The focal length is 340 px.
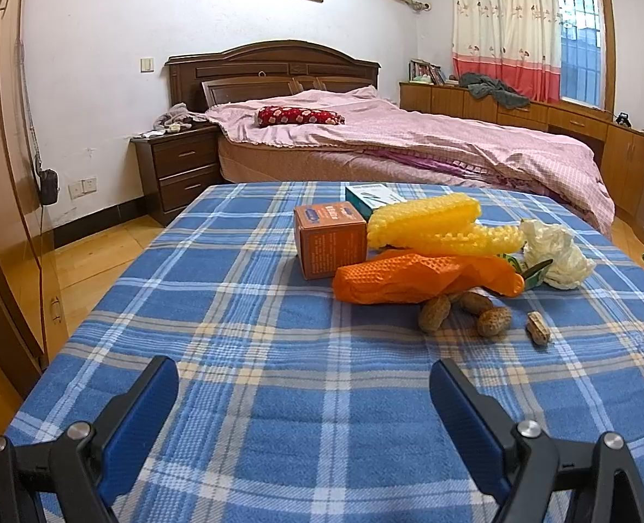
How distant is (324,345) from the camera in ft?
0.628

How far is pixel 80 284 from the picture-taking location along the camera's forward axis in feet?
4.048

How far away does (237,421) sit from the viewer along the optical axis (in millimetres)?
143

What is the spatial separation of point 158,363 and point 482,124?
8.208ft

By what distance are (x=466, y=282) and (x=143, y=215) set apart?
6.996 feet

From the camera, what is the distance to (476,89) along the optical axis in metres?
2.786

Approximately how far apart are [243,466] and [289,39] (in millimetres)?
2784

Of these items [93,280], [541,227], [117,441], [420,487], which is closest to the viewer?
[117,441]

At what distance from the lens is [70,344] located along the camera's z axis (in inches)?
7.03

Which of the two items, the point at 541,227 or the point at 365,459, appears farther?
the point at 541,227

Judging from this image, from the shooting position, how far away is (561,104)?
244.7 cm

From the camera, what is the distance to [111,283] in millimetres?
1252

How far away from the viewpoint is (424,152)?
3.435 ft

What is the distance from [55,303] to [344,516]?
1.050 meters

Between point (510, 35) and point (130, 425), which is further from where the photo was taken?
point (510, 35)

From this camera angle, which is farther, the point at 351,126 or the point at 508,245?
the point at 351,126

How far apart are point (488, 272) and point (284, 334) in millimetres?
132

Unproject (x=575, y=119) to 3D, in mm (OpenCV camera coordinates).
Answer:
(2312, -1287, 2183)

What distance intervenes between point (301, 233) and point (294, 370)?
0.099 m

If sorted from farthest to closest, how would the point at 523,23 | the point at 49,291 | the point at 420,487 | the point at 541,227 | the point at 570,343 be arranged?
the point at 523,23
the point at 49,291
the point at 541,227
the point at 570,343
the point at 420,487

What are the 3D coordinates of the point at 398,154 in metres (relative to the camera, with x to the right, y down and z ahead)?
(0.267, -0.369, 1.104)

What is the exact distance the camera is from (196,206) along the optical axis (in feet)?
1.337

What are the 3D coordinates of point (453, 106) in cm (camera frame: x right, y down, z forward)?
(136.9, -159.9, 302.8)
